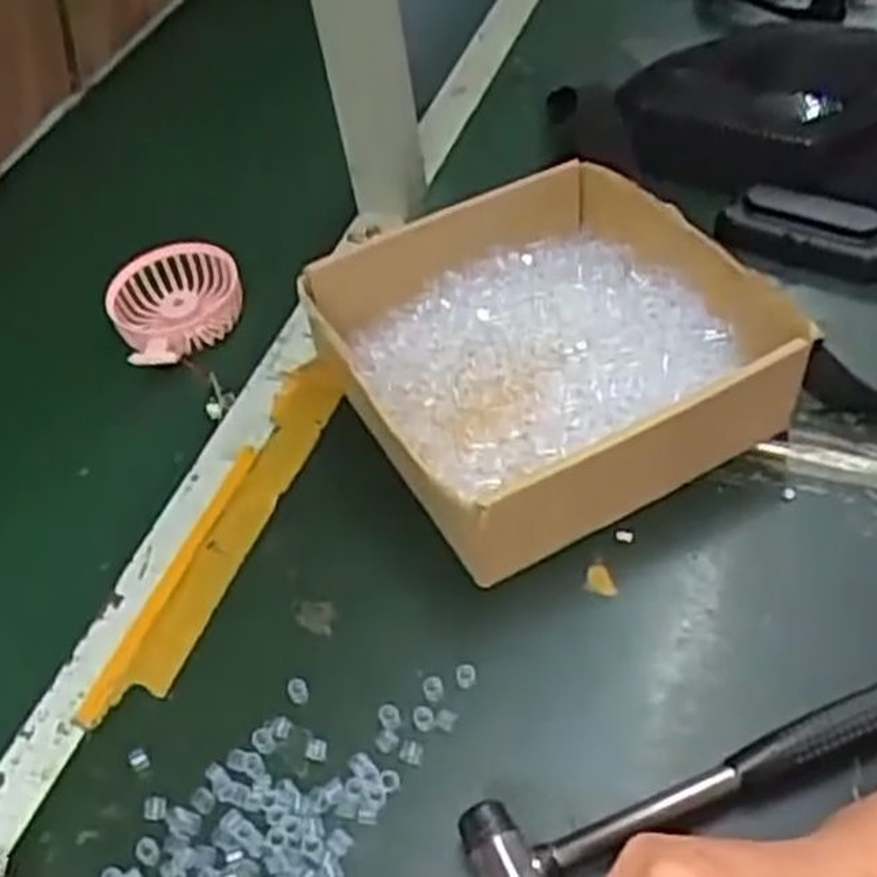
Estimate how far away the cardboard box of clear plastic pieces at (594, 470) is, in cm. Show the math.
Opposite edges: (400, 478), (775, 284)
True size ~ 24.2 cm
Size in the image = sqrt((775 - 400)**2 + (478 - 284)**2) = 422 px
Focal length ~ 1000 px
Distance from the camera = focal length * true size / size in the image = 1000 * 24.2 / 422 = 57.3 cm
